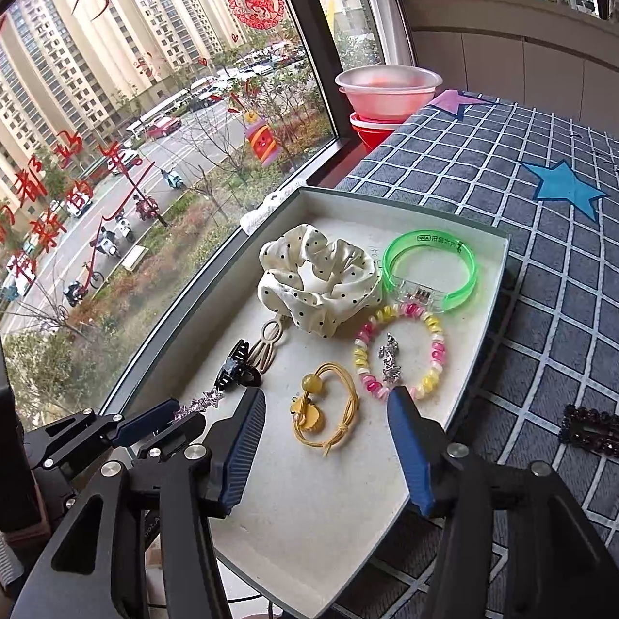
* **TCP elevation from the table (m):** 0.07
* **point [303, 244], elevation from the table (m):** 0.06
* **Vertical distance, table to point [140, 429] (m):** 0.06
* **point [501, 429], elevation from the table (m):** 0.00
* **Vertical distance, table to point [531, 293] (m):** 0.00
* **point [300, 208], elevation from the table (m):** 0.02
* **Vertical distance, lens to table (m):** 0.20
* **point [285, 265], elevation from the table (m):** 0.05
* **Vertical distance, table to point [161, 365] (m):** 0.03
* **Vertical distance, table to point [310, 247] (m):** 0.05
